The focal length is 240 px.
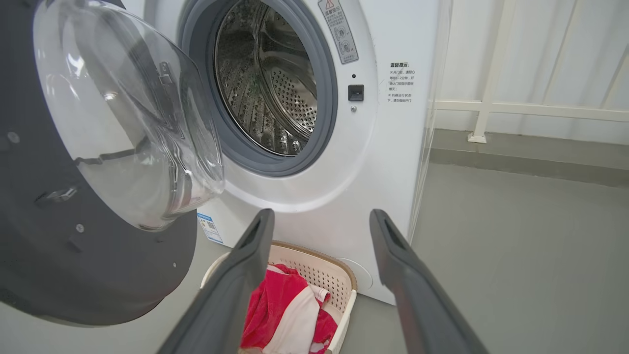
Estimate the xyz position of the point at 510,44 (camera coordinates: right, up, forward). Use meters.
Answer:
(0.775, 0.516, 0.898)

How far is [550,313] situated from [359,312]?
1.320 ft

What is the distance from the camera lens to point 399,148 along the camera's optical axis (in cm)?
33.8

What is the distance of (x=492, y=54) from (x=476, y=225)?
66.6 cm

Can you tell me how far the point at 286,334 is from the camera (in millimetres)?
445

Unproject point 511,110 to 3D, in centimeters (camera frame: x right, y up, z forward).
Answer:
(81.1, 27.1, 94.8)

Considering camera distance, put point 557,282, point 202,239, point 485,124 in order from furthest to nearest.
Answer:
point 485,124, point 202,239, point 557,282

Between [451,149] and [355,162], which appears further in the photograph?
[451,149]

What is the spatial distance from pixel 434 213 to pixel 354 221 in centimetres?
48.6

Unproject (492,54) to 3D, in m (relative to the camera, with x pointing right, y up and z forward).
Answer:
(0.719, 0.487, 0.930)

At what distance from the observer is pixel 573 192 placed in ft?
2.70

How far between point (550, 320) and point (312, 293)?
0.50 m

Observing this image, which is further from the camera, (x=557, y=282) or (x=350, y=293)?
(x=557, y=282)

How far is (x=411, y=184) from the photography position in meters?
0.36

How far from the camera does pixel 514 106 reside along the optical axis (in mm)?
939

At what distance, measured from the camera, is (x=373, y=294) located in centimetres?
52.0

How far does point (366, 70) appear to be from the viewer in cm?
32.2

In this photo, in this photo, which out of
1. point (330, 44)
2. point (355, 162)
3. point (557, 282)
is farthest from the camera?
point (557, 282)

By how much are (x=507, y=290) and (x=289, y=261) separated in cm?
50.9

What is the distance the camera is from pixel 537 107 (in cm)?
90.6

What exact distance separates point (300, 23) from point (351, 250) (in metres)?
0.40

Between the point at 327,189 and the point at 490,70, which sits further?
the point at 490,70

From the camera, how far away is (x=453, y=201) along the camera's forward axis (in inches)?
33.07
